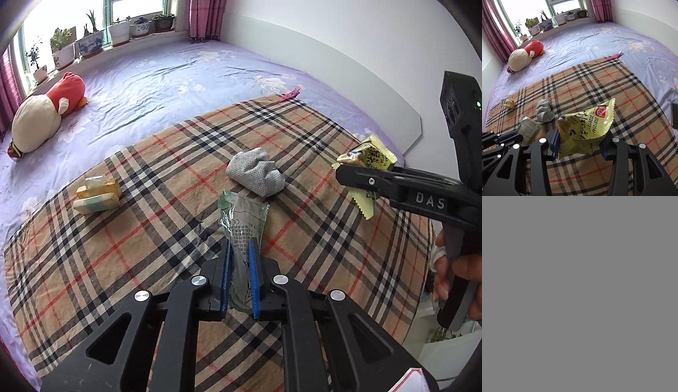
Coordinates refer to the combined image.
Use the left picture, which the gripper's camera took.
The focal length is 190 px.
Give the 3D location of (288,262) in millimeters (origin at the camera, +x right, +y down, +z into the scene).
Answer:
(39, 51, 139)

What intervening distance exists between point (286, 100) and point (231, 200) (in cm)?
26.5

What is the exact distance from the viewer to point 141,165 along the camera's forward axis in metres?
0.18

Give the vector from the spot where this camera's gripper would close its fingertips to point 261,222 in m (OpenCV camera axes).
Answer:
(0.017, -0.016, 0.013)

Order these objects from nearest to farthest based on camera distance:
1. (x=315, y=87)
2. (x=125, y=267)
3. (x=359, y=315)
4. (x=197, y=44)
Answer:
(x=359, y=315)
(x=125, y=267)
(x=315, y=87)
(x=197, y=44)

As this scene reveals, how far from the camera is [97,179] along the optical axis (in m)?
0.14

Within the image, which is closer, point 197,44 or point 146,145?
point 146,145

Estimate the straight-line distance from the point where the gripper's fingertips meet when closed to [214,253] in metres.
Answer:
0.02

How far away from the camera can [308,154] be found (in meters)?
0.21

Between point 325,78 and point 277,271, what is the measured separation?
1.28m

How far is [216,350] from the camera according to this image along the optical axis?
96 mm

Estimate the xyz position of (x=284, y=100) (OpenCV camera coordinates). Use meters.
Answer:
(0.082, -0.182, 0.303)

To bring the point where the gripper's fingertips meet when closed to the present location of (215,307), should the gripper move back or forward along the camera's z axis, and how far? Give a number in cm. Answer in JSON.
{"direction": "back", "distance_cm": 6.4}

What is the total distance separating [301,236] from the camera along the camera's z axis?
0.15 metres

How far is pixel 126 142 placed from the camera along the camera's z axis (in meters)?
0.51

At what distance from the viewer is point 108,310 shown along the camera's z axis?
9.6cm

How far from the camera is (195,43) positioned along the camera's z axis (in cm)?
115.4

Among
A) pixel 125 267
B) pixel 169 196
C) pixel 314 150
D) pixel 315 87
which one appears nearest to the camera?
pixel 125 267

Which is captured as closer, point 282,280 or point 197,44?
point 282,280

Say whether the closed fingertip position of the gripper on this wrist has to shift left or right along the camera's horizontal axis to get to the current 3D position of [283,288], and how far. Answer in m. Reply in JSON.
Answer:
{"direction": "right", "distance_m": 0.019}

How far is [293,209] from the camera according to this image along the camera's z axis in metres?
0.17

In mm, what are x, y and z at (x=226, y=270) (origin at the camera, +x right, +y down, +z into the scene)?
(-7, 36, 88)

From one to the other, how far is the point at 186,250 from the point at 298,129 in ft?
0.72

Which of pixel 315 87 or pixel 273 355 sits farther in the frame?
pixel 315 87

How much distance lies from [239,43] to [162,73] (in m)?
0.83

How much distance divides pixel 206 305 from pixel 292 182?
5.93 inches
